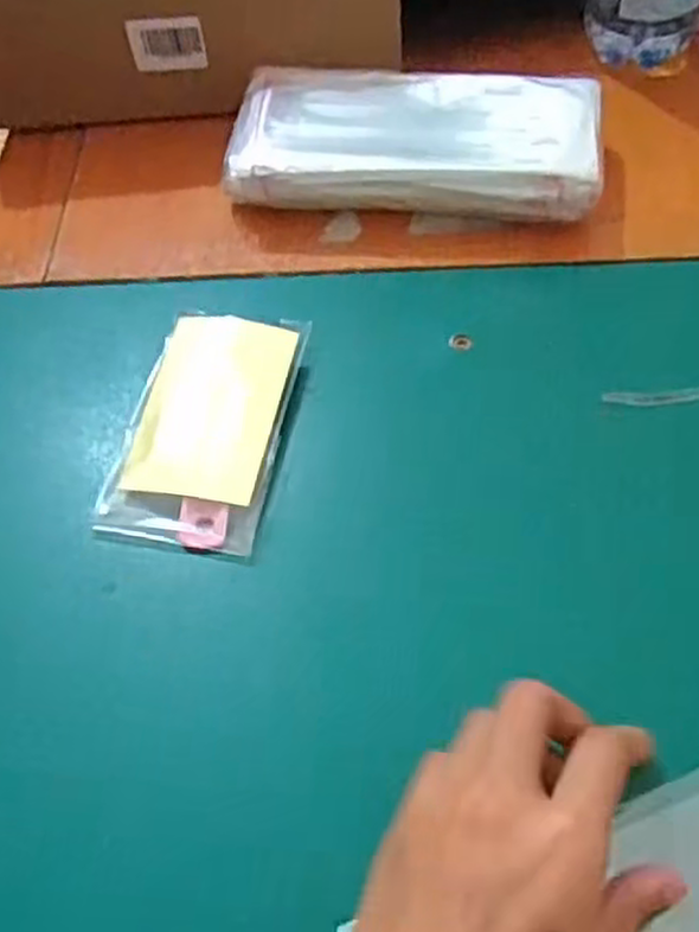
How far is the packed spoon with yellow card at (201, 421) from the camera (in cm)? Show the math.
Opposite edges: (229, 315), (169, 545)
True span ≈ 10.8 cm
Span in pixels = sqrt((229 - 169)^2 + (545 - 315)^2) = 238 px
Focal length ≈ 890 px
Distance = focal length * true span / span in pixels = 890 * 10.8 / 238 = 40.4 cm
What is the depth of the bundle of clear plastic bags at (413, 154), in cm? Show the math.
Opposite edges: (228, 138), (603, 154)
True span ≈ 20.1 cm
Span in pixels = sqrt((603 - 228)^2 + (154 - 138)^2) = 375 px
Distance = focal length * true span / span in pixels = 890 * 20.1 / 375 = 47.7 cm
